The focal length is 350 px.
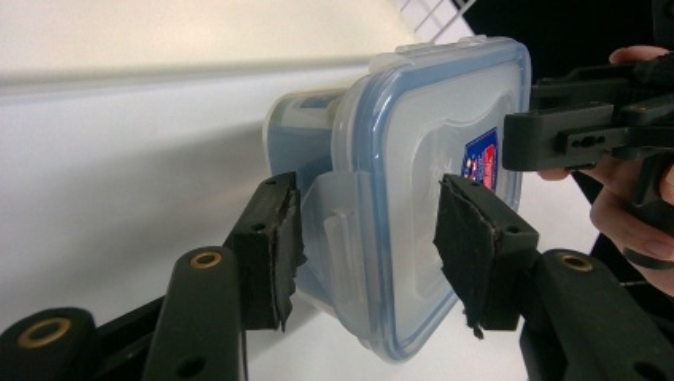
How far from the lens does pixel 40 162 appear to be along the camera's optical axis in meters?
0.137

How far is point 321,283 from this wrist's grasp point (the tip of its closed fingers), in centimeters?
2.9

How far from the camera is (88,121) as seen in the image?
0.154 m

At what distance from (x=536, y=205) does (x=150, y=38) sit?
1.187 feet

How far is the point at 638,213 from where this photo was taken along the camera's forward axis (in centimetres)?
18.9

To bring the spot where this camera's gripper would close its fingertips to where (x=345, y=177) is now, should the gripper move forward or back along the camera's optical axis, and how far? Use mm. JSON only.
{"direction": "back", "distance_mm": 24}

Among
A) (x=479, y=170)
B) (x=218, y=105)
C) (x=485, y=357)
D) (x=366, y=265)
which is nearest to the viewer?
(x=366, y=265)

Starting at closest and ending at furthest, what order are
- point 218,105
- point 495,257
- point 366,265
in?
1. point 495,257
2. point 366,265
3. point 218,105

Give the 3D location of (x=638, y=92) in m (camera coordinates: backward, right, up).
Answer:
(-0.174, 0.153, 0.050)

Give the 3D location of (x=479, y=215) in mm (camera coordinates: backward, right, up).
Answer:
(-82, 34, -6)

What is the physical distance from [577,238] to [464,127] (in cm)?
32.8

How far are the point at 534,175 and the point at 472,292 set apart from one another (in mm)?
359

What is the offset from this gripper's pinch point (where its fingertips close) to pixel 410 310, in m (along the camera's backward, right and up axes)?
(-0.002, 0.015, -0.033)

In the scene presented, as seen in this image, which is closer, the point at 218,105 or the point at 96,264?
the point at 96,264

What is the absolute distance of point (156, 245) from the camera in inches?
5.78

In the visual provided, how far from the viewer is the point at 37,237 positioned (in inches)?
4.97

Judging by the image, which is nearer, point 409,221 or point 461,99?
point 409,221

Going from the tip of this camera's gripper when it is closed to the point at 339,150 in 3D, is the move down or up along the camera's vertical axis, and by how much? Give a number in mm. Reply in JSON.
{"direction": "up", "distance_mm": 18}

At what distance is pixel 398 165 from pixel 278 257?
0.134ft

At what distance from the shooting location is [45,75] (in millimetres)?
140

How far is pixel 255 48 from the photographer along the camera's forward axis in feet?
0.698

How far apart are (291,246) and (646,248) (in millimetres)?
203

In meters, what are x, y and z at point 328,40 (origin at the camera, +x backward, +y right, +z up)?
(-0.258, -0.007, 0.113)

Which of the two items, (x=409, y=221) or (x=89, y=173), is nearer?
(x=409, y=221)

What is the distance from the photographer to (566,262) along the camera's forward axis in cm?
7.0

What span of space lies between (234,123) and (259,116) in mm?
18

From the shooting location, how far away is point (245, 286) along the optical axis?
0.076 m
